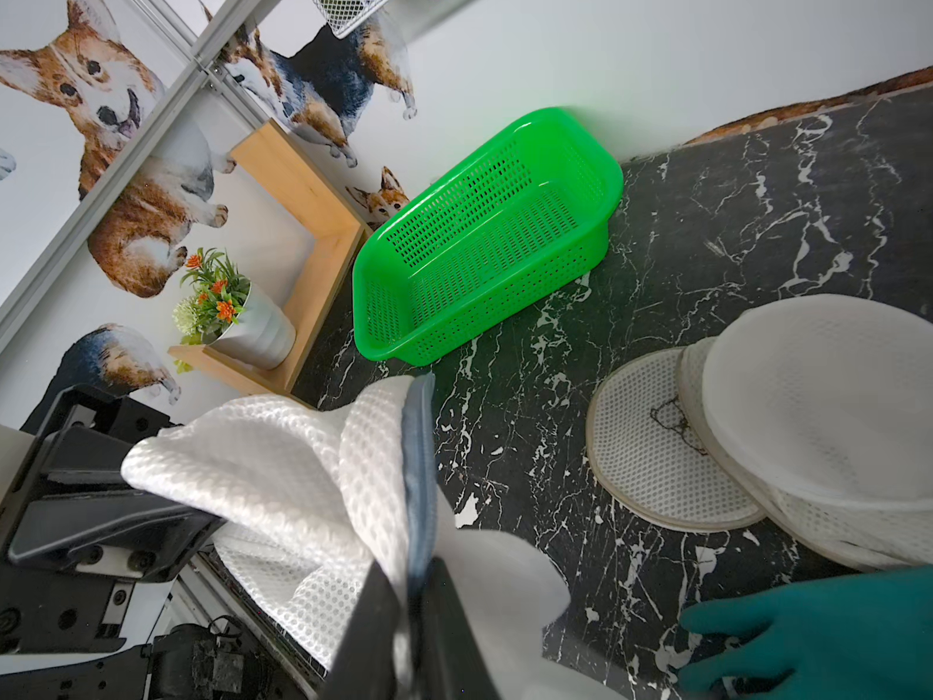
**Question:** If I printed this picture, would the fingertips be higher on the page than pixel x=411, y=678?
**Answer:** Yes

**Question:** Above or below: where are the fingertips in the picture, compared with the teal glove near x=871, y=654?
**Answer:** Above

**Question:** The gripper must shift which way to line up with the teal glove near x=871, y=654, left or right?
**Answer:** Right

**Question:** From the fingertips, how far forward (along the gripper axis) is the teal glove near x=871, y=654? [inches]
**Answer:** 3.0 in

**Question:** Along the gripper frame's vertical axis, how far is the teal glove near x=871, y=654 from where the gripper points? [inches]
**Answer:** 6.7 in down

